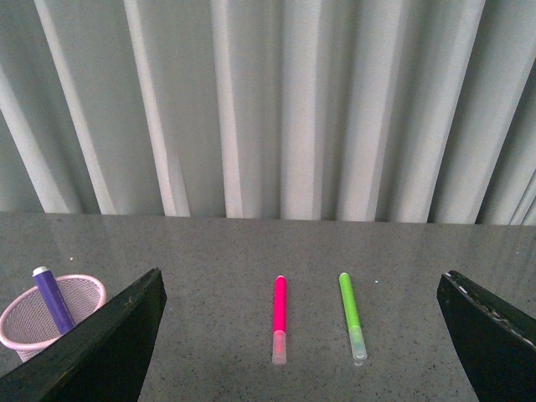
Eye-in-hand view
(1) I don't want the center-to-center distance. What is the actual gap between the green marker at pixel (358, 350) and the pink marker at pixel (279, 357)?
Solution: About 75 millimeters.
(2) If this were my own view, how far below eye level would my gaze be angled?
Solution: About 28°.
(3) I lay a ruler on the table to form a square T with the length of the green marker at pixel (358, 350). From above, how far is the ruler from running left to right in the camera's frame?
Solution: About 4°.
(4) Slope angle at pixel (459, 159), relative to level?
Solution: About 86°.
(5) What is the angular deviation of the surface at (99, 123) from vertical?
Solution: About 6°.
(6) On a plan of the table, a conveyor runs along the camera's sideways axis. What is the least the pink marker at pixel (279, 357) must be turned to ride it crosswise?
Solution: About 3°.
